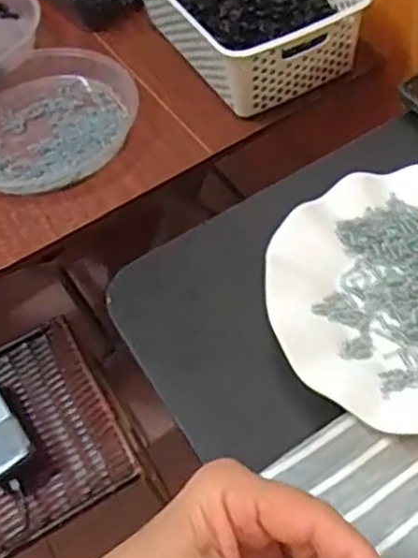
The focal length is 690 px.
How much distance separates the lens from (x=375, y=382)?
38.2 centimetres

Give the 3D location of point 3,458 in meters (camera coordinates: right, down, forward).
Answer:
(-0.230, 0.198, 0.837)

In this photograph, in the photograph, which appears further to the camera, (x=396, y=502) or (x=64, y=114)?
(x=64, y=114)

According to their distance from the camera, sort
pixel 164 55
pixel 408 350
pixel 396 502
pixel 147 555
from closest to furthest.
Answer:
pixel 147 555
pixel 396 502
pixel 408 350
pixel 164 55

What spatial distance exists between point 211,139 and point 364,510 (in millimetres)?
583

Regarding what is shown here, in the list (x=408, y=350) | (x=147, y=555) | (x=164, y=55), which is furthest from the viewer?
(x=164, y=55)

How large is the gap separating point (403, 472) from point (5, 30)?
0.874m

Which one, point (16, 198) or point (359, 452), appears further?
point (16, 198)

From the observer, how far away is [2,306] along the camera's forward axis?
1407 mm

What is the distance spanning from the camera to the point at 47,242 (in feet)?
2.471

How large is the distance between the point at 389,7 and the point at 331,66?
126 millimetres

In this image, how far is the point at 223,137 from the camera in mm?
854

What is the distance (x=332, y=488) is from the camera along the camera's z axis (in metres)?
0.367

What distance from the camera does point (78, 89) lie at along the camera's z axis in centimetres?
89.9

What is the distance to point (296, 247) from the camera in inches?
17.13

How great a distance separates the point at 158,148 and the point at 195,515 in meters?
0.569

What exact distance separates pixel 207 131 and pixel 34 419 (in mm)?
415

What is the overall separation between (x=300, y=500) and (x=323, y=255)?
0.185m

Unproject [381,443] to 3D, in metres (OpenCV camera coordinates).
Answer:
(0.092, 0.087, 0.371)

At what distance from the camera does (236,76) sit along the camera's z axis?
77.3 cm

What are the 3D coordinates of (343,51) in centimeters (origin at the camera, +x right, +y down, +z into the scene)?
(16.8, -28.5, 82.3)

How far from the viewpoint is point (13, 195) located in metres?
0.805

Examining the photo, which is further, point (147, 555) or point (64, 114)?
point (64, 114)
